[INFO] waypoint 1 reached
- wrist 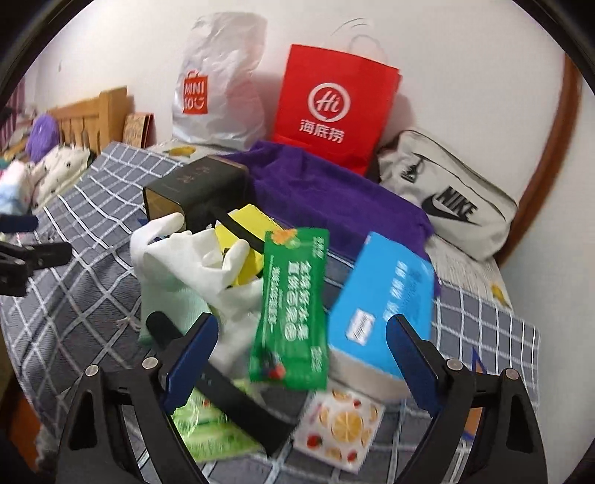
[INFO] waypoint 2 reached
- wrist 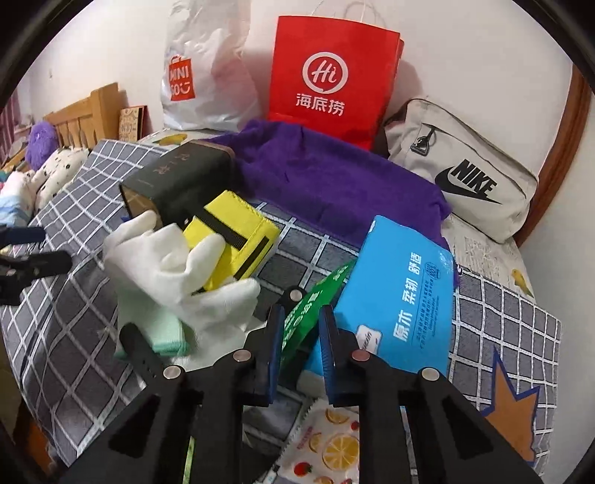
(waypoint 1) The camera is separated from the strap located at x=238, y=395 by five inches.
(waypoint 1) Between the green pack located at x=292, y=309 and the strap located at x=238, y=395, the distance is three inches.
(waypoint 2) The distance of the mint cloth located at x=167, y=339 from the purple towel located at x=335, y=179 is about twelve inches.
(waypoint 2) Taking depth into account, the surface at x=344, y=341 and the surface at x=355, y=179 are twelve inches apart.
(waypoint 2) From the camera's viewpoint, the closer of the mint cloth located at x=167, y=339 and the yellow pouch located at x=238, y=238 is the mint cloth.
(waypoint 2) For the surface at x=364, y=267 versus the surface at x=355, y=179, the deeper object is the surface at x=355, y=179.
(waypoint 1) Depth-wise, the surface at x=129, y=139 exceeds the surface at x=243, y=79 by eleven inches.
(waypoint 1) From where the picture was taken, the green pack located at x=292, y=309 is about six inches away.
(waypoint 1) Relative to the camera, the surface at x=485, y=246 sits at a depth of fifteen inches.
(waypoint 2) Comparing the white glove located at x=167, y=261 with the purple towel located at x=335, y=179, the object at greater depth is the purple towel.
